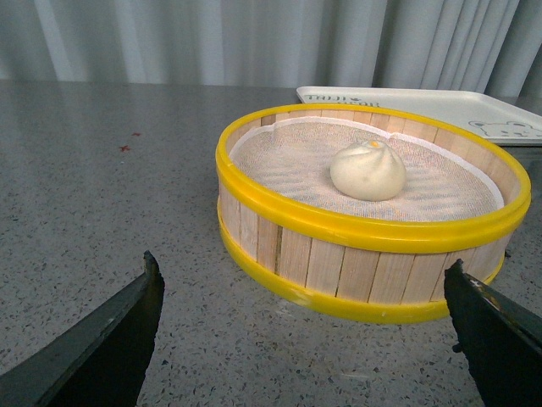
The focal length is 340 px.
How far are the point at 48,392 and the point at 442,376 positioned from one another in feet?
0.58

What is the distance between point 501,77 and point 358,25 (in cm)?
35.3

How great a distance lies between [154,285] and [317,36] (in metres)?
0.70

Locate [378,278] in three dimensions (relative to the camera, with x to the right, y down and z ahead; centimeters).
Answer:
(5.7, 3.7, 17.9)

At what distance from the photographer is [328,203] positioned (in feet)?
0.83

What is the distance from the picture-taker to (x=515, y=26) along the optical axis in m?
0.68

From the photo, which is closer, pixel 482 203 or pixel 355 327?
pixel 355 327

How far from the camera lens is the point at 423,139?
326mm

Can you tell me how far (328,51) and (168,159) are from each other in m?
0.49

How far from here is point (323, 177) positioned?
290mm

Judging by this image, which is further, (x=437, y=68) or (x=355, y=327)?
(x=437, y=68)

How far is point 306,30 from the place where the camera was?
2.137 ft

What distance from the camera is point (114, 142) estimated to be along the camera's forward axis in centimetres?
41.0

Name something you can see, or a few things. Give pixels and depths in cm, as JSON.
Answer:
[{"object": "steamer basket", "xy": [279, 246], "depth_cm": 19.2}, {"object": "white cloth liner", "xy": [288, 165], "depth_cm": 30.5}, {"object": "bun", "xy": [368, 170], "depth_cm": 24.9}]

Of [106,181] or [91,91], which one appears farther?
[91,91]

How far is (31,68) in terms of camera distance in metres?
0.68

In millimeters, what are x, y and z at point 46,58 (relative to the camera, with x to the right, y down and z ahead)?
(-447, -299, 667)

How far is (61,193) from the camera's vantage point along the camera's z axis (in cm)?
30.5
